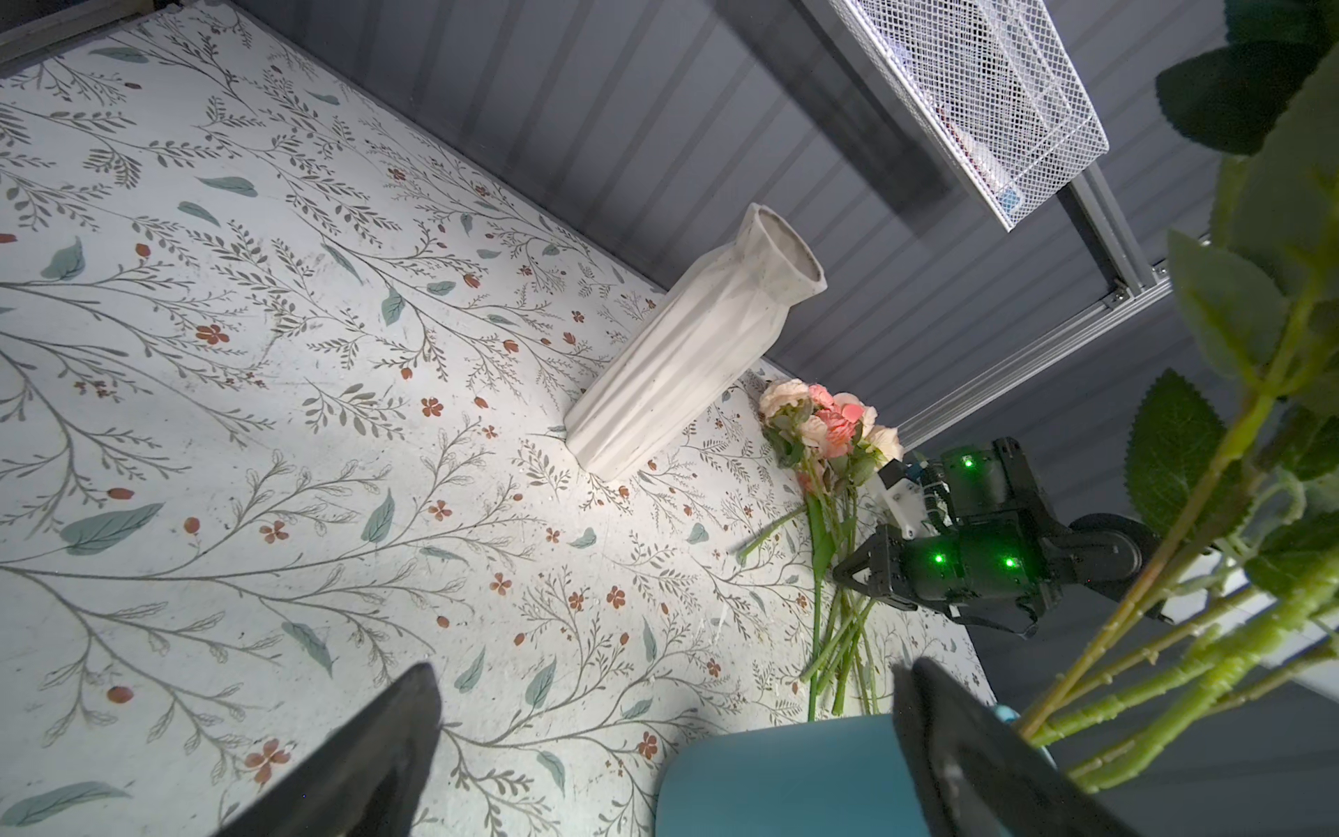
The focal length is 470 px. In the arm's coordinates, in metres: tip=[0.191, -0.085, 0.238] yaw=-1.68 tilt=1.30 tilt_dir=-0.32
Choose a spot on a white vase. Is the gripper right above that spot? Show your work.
White vase: at (718, 321)
Where the gripper would land: (377, 817)
Gap right in the picture ≈ 0.077 m
Gap up in the picture ≈ 0.231 m
Picture right, in the arm's axes = (cos(yaw), sin(yaw)) = (cos(-1.68), sin(-1.68)) = (-0.109, -0.994)
Picture up, in the arm's axes = (-sin(yaw), cos(yaw)) = (0.994, -0.109)
Move = gap right × picture right + gap up × picture up = 0.077 × (-0.109, -0.994) + 0.231 × (0.994, -0.109) = (0.221, -0.102) m
Goal = tip + move = (0.191, -0.085) + (0.221, -0.102) = (0.412, -0.187) m
Length of the move = √(0.221² + (-0.102)²) = 0.243 m
Lined up (within 0.02 m)? 0.243 ≥ 0.02, so no
